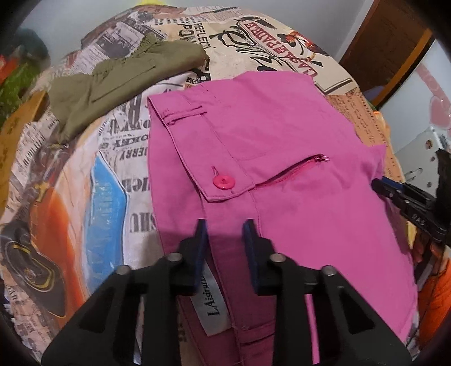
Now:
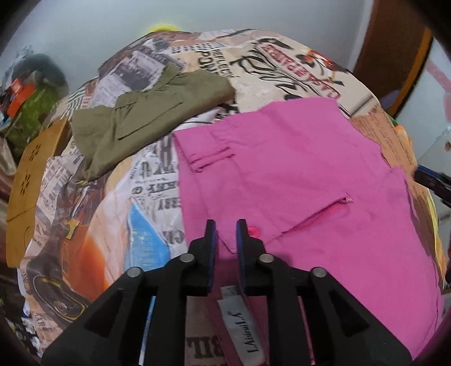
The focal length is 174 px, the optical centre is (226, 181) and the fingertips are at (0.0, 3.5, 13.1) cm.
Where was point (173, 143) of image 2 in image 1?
[142, 102]
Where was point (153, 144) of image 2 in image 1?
[123, 104]
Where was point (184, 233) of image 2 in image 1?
[142, 180]
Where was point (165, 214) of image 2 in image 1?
[125, 163]
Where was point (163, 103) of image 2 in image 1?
[138, 68]
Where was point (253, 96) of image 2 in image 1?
[226, 65]
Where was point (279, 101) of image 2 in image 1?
[251, 71]
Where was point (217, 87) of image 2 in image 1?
[191, 53]
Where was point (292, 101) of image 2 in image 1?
[264, 72]
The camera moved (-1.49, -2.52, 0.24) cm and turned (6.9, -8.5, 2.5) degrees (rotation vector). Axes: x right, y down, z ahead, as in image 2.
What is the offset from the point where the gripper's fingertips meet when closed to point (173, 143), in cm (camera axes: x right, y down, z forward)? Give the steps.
In image 1: (142, 102)
Lens distortion: too large to triangulate
Depth ≈ 21.1 cm
Right of the camera ≈ -6.8 cm
Down from the camera ≈ -4.8 cm
Offset = (right, down, depth) - fingertips = (-6.8, -4.8, 21.1) - (0.0, 3.5, 13.1) = (-6.8, -8.3, 8.0) cm
Between the fingers? no
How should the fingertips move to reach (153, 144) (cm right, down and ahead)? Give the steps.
In image 1: (123, 104)
Lens distortion: too large to triangulate
Depth ≈ 22.3 cm
Right of the camera ≈ -10.2 cm
Down from the camera ≈ -5.2 cm
Offset = (right, down, depth) - fingertips = (-10.2, -5.2, 22.3) - (0.0, 3.5, 13.1) = (-10.2, -8.7, 9.2) cm
Between the fingers? no
